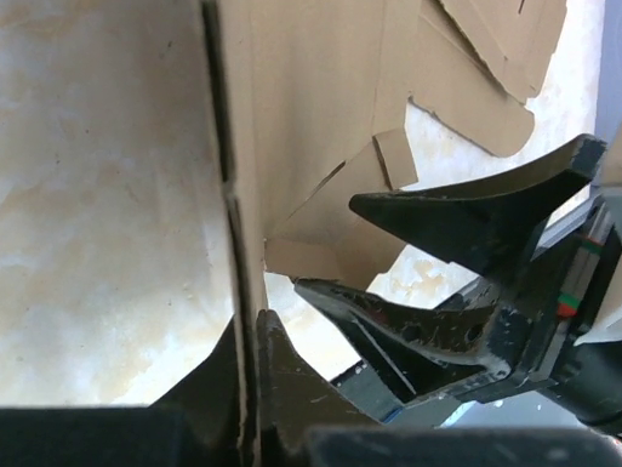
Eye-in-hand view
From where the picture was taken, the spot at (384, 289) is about 16 in away.
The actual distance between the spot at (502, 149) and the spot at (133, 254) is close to 15 in.
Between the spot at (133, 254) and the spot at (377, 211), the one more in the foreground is the spot at (133, 254).
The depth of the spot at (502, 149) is 20 in.
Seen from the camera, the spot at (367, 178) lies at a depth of 14 in.
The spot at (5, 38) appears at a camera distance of 7 in.
